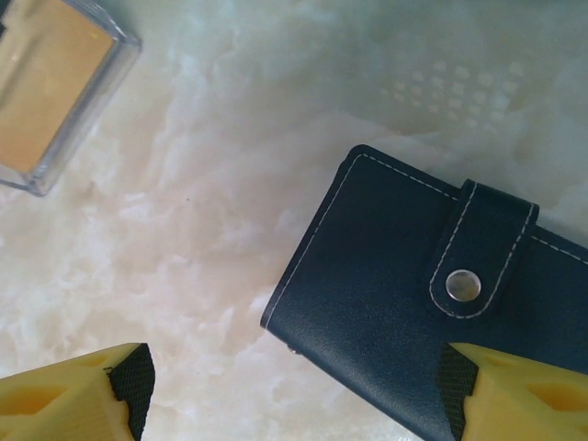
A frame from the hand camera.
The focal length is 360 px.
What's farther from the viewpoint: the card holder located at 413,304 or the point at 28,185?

It would be the point at 28,185.

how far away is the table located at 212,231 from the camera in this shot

The table located at 212,231 sits about 16.3 centimeters away.

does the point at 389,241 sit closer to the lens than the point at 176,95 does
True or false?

True.

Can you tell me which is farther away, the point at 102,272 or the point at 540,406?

The point at 102,272 lies farther out.

